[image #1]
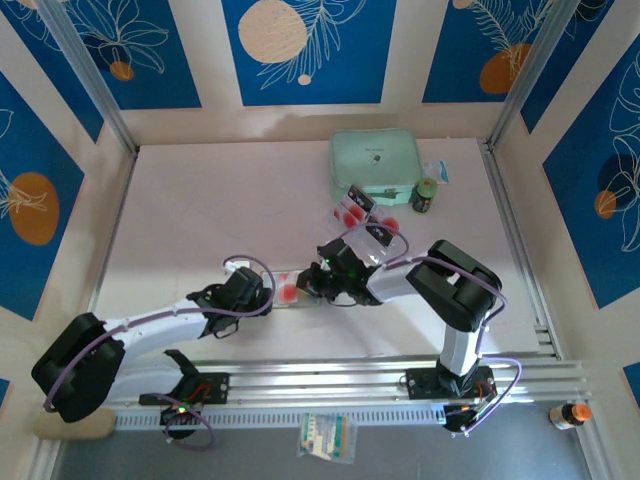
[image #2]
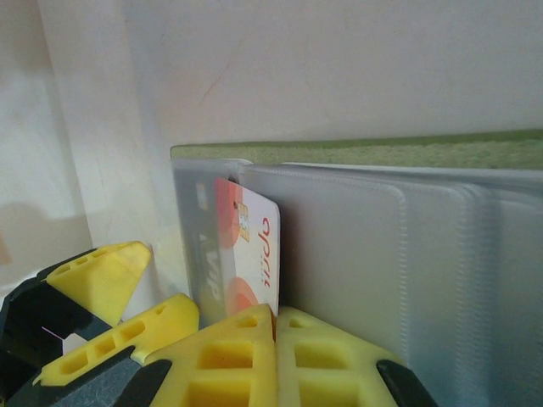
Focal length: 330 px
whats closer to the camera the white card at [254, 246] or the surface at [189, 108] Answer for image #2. For the white card at [254, 246] versus the surface at [189, 108], closer to the camera is the white card at [254, 246].
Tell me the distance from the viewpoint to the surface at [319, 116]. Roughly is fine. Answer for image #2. The surface at [319, 116] appears at a camera distance of 3 inches.
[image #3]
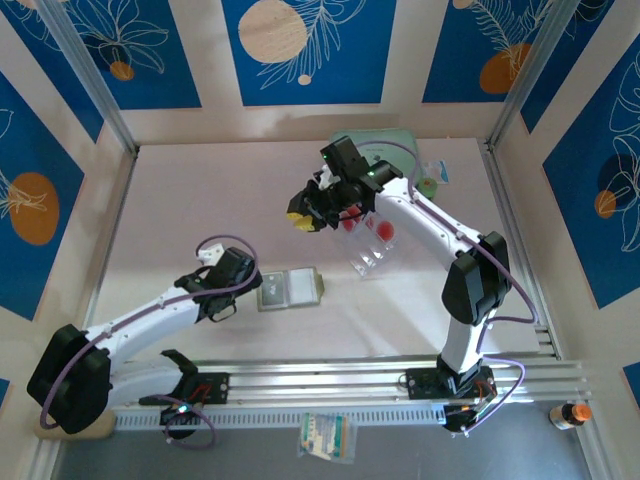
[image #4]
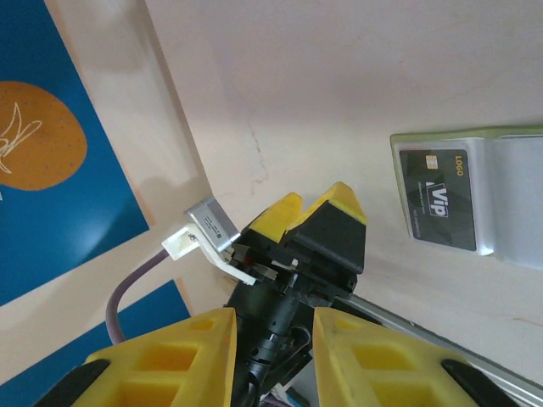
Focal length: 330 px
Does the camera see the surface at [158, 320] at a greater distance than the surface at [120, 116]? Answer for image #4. yes
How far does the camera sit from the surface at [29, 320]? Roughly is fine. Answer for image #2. The distance from the camera to the surface at [29, 320] is 8 inches.
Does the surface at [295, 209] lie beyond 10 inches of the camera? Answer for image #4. yes
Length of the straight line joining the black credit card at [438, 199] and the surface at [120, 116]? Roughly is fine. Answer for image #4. The distance separating the black credit card at [438, 199] and the surface at [120, 116] is roughly 21 inches.
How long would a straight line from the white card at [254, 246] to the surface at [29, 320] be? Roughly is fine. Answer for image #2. The actual distance between the white card at [254, 246] and the surface at [29, 320] is close to 7 inches.
